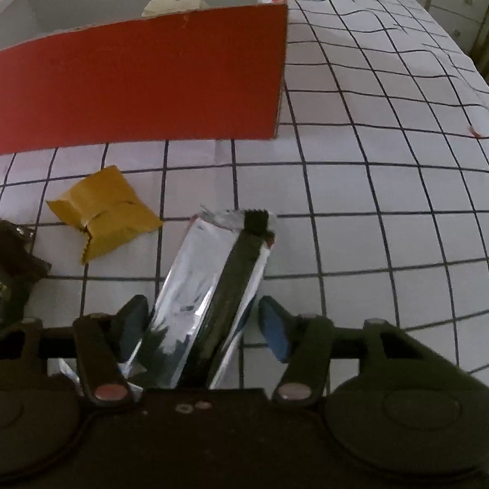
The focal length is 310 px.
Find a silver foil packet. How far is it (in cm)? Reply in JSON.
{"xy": [190, 339], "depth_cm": 12.6}
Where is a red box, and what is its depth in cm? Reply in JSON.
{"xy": [77, 70], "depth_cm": 14.8}
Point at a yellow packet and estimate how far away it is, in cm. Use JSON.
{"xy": [102, 204], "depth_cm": 17.9}
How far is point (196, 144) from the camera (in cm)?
21.4
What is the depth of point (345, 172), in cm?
19.5
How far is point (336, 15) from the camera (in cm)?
28.0
